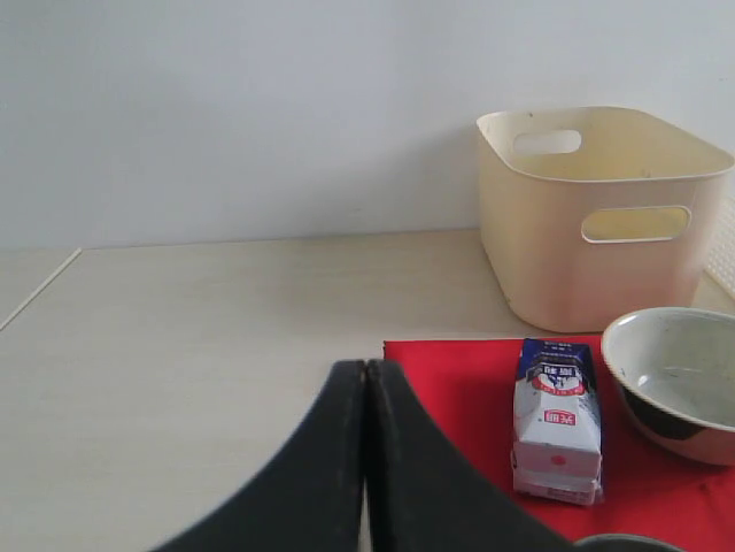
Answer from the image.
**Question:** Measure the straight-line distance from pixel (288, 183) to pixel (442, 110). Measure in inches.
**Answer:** They're about 8.0 in apart.

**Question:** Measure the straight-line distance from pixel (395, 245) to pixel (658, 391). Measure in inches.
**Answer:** They're about 13.4 in apart.

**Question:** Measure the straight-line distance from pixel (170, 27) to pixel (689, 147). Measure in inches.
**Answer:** They're about 21.0 in apart.

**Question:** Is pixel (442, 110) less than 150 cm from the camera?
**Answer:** Yep

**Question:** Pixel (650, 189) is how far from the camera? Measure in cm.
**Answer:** About 45.0 cm from the camera.

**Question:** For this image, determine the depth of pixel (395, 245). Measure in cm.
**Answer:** About 68.8 cm.

